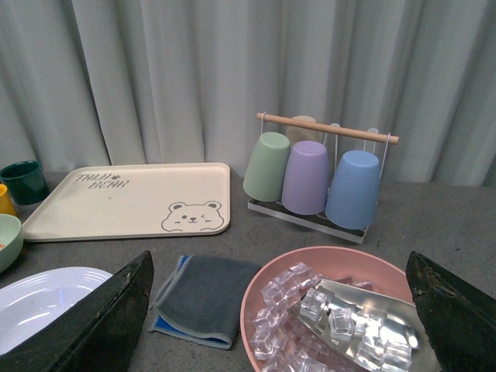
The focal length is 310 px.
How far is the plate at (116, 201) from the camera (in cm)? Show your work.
True span ≈ 38.7 cm
Edges: (39, 205), (229, 197)
Span in the image = √((229 − 39)² + (205 − 197)²) = 190 px
Distance from the camera = focal length × true span ÷ span in the image = 310 × 38.7 ÷ 190 = 63.1 cm
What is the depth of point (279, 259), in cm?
36.3
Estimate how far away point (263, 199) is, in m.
0.556
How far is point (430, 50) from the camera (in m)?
0.615
